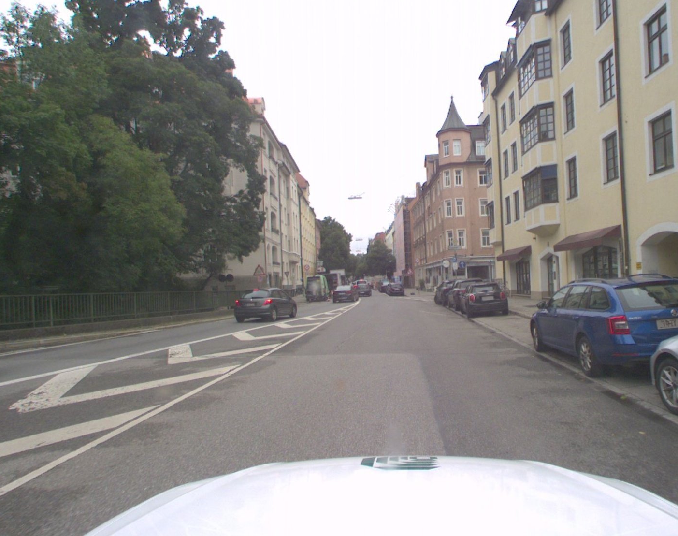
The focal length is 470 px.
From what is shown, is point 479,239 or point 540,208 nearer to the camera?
point 540,208

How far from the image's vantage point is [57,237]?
23.7 metres

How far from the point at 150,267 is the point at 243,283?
19077 mm

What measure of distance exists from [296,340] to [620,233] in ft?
42.5

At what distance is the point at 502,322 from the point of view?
16.2 m

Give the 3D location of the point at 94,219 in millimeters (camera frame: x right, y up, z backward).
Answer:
(-10656, 2100, -22311)

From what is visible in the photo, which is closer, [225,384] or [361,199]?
[225,384]

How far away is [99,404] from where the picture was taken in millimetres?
6652

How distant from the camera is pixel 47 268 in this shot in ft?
74.8

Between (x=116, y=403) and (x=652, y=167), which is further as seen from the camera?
(x=652, y=167)

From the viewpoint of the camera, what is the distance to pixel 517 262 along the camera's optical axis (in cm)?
3104

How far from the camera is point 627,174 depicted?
1652cm

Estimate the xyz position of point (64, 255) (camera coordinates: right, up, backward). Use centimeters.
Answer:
(-1224, 50, -2295)

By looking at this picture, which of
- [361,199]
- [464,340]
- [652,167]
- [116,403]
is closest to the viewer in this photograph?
[116,403]

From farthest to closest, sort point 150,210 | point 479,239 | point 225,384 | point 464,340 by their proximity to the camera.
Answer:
1. point 479,239
2. point 150,210
3. point 464,340
4. point 225,384

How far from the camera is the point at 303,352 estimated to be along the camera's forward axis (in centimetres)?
1094

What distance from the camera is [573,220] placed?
2131 centimetres

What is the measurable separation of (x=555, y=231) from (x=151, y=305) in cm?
2414

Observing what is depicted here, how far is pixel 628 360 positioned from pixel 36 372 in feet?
34.0

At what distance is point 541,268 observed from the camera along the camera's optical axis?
84.1ft

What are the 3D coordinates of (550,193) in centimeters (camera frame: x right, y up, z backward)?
(1235, 429, -2598)

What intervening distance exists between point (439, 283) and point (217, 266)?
106 ft

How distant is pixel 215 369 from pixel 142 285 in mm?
21447
